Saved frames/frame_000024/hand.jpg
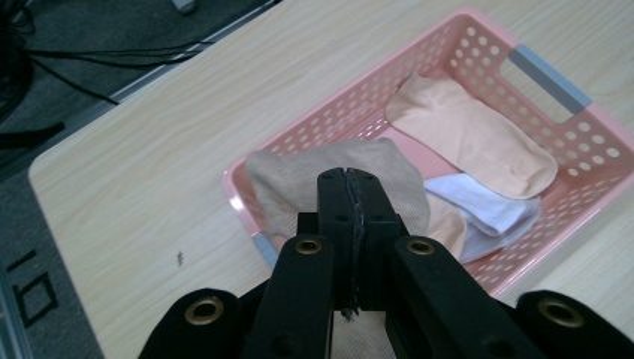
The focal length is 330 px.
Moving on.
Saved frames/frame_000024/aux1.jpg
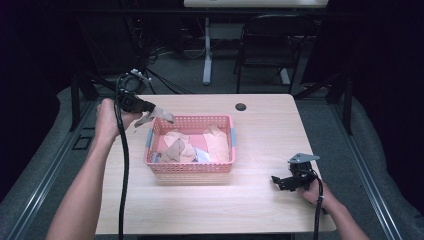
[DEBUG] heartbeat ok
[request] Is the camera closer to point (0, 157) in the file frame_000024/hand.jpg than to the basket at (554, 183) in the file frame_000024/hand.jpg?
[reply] no
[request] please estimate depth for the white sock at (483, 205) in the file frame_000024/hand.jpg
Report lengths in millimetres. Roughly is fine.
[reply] The depth is 310 millimetres.
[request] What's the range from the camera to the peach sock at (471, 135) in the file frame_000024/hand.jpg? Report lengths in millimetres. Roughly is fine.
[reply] About 356 millimetres from the camera.
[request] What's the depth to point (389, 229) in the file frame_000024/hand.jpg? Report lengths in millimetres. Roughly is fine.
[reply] It's 82 millimetres away.
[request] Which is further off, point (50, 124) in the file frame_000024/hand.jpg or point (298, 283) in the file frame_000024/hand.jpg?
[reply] Point (50, 124) in the file frame_000024/hand.jpg is deeper.
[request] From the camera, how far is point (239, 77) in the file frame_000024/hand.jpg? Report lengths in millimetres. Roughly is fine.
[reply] Around 413 millimetres.
